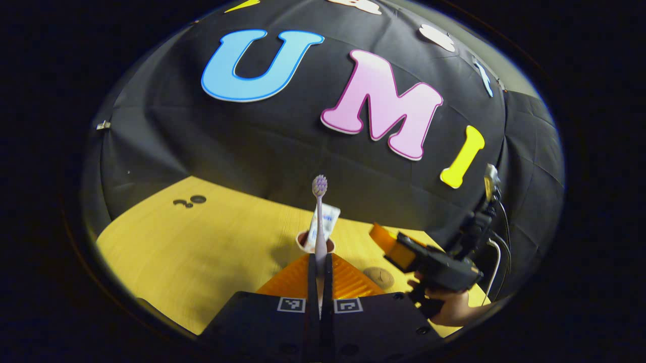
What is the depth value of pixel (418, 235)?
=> 62.4 centimeters
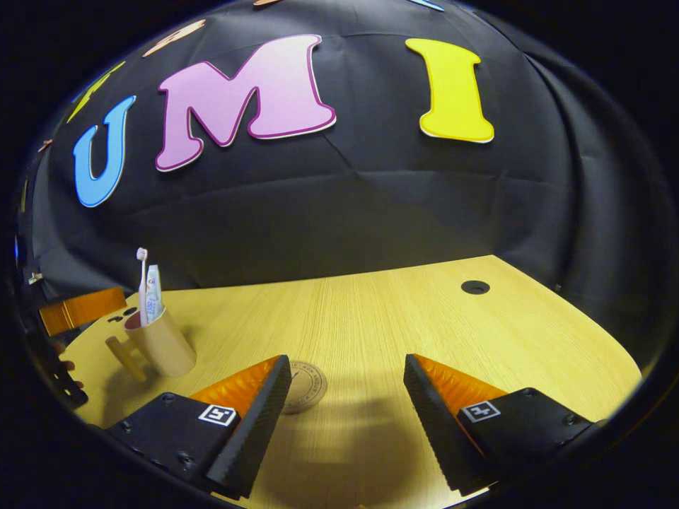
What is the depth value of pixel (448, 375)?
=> 10.2 centimeters
